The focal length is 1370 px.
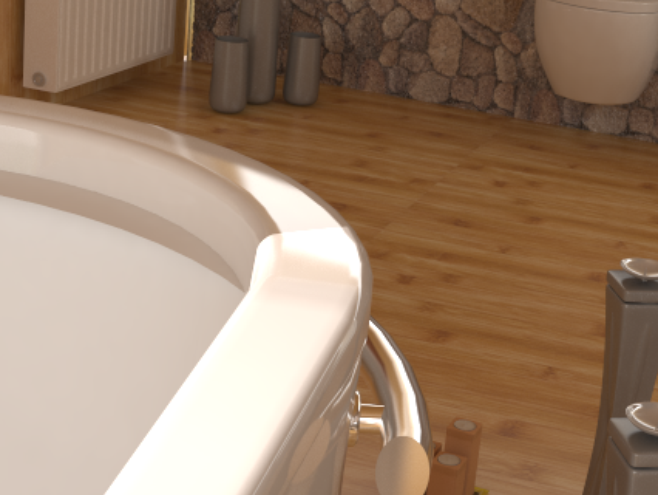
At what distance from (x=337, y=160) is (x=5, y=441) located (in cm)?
245

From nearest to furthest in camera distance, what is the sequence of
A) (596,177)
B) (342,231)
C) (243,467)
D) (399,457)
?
1. (243,467)
2. (399,457)
3. (342,231)
4. (596,177)

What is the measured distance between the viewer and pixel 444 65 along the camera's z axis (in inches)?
175

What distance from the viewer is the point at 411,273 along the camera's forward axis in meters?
3.02

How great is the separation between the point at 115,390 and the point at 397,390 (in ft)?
1.10

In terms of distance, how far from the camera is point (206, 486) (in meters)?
0.83

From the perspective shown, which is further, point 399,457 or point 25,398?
point 25,398

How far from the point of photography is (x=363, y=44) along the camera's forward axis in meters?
4.53

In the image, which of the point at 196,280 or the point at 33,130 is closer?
the point at 196,280

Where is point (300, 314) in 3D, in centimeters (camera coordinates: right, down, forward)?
(-2, 5, 97)

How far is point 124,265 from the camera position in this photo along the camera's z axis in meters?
1.33

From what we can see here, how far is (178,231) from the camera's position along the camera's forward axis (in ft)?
4.12

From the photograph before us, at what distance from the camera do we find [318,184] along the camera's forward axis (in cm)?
357

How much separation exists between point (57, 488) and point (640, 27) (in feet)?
9.00

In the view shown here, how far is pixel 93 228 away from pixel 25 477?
0.85ft

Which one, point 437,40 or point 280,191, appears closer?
point 280,191

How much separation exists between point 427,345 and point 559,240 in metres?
0.78

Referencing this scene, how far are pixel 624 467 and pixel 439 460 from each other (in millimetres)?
729

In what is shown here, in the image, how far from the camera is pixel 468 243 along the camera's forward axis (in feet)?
10.6

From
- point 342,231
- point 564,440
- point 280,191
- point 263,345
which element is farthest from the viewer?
point 564,440

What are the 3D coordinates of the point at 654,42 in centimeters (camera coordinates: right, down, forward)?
(93, -58, 382)

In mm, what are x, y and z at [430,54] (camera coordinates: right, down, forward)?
(329, -629, 4456)

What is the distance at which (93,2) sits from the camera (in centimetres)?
390
